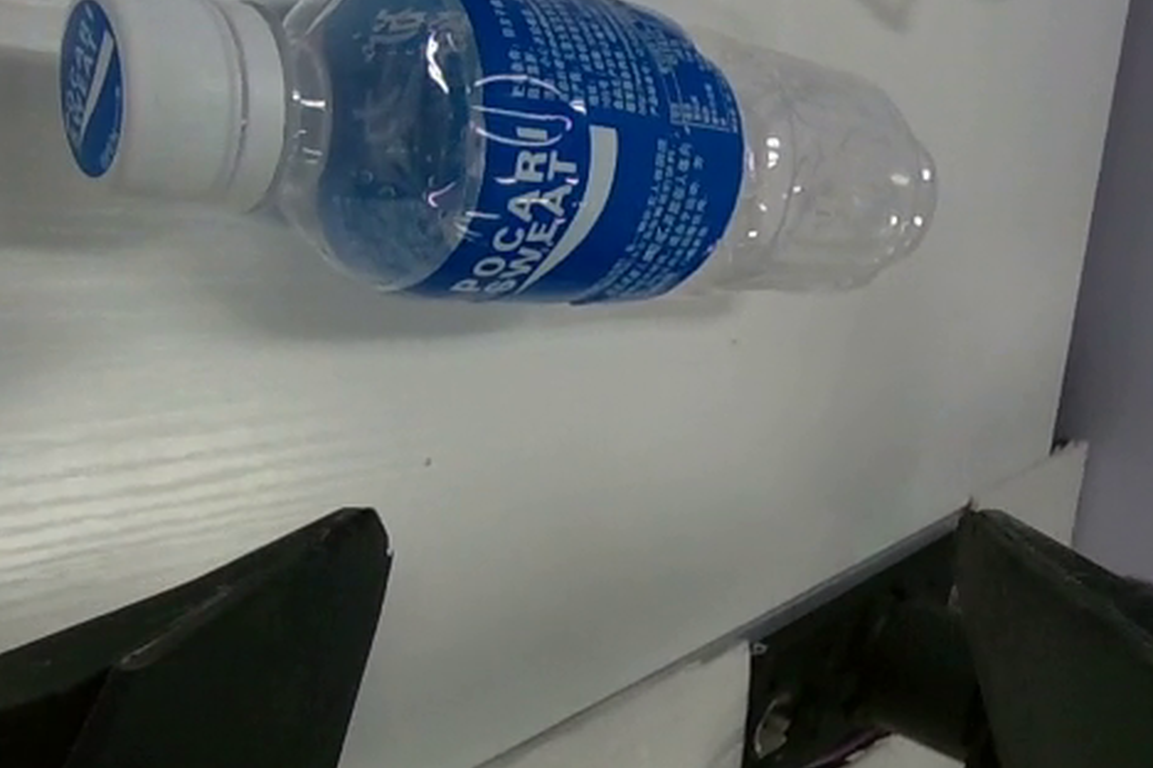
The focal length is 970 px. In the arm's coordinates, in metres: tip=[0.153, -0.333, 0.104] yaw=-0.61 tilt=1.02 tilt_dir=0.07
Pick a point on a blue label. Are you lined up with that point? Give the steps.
Blue label: pixel (525, 141)
Spot straight below the gripper: (322, 410)
Offset right in the picture: about 0.008 m
Offset up in the picture: about 0.057 m
Picture right, in the arm's axes = (cos(yaw), sin(yaw)) = (cos(-0.61), sin(-0.61)) = (0.820, -0.573)
Picture up, in the arm's axes = (-sin(yaw), cos(yaw)) = (0.573, 0.820)
Move = offset right * picture right + offset up * picture up = 0.008 * (0.820, -0.573) + 0.057 * (0.573, 0.820) = (0.039, 0.042) m
Target = tip + move = (0.153, -0.333) + (0.039, 0.042) = (0.192, -0.291) m
Length of the move = sqrt(0.039^2 + 0.042^2) = 0.057 m
Lined up (within 0.02 m)? 0.057 >= 0.02, so no
